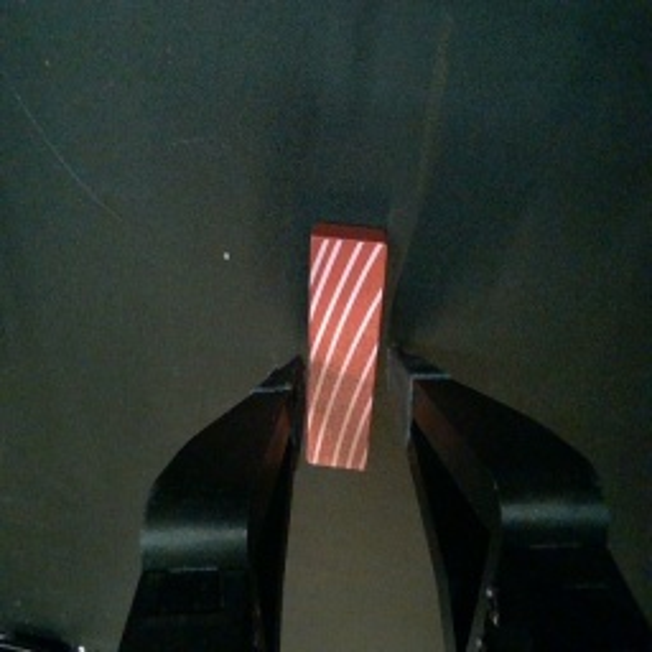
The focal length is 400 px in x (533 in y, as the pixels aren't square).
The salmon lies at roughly 13 cm from the camera.
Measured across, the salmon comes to 2 cm.
